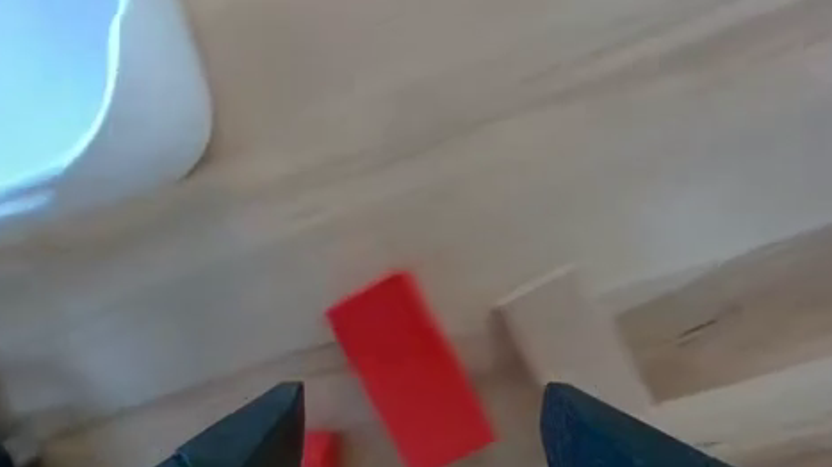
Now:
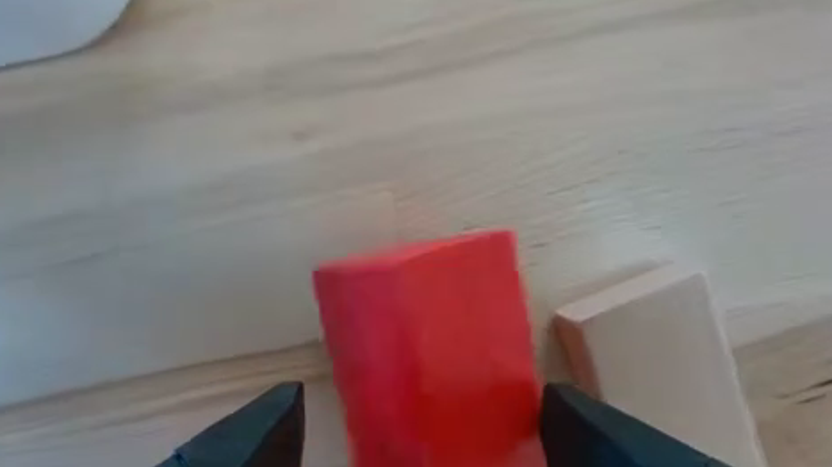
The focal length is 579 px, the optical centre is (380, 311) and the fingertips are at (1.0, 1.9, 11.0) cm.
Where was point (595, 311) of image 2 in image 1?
[511, 301]
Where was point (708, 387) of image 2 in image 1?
[593, 342]
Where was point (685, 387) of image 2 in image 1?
[578, 344]
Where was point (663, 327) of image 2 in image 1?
[555, 307]
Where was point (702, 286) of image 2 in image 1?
[576, 278]
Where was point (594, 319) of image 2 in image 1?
[511, 307]
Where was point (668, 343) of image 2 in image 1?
[561, 317]
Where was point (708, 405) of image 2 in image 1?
[601, 357]
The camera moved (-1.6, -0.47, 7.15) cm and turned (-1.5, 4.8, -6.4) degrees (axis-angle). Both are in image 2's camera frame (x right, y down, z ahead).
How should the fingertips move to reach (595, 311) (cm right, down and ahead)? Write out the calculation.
Match in image 1: (511, 301)
Lens distortion: small
Without the rotation = (511, 301) rotated by (1.5, -4.8, 6.4) degrees = (462, 298)
Disparity in x = 462 − 595 = -133 px
Pixels from centre = 462 − 380 = 82 px
Depth = (focal length × move right − pixels from centre × move ahead) ÷ disparity = (579 × (-1.6) − 82 × 7.15) ÷ (-133) = (-926.4 − 586.3) ÷ (-133) = -1512.7 ÷ (-133) = 11.4 cm
Right of the camera = (x − centre x) × depth ÷ focal length = (595 − 380) × 11.4 ÷ 579 = 4.2 cm
Down from the camera = (y − centre y) × depth ÷ focal length = (311 − 311) × 11.4 ÷ 579 = 0.0 cm
Offset = (right, down, depth) − fingertips = (4.2, 0.0, 11.4) − (1.0, 1.9, 11.0) = (3.2, -1.9, 0.4) cm
Between the fingers? maybe
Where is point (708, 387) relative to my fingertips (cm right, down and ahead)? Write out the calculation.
Match in image 1: (593, 342)
Lens distortion: small
Without the rotation = (593, 342) rotated by (1.5, -4.8, 6.4) degrees = (536, 346)
Disparity in x = 536 − 708 = -172 px
Pixels from centre = 536 − 380 = 156 px
Depth = (focal length × move right − pixels from centre × move ahead) ÷ disparity = (579 × (-1.6) − 156 × 7.15) ÷ (-172) = (-926.4 − 1115.4) ÷ (-172) = -2041.8 ÷ (-172) = 11.9 cm
Right of the camera = (x − centre x) × depth ÷ focal length = (708 − 380) × 11.9 ÷ 579 = 6.7 cm
Down from the camera = (y − centre y) × depth ÷ focal length = (387 − 311) × 11.9 ÷ 579 = 1.6 cm
Offset = (right, down, depth) − fingertips = (6.7, 1.6, 11.9) − (1.0, 1.9, 11.0) = (5.7, -0.3, 0.9) cm
Between the fingers? no
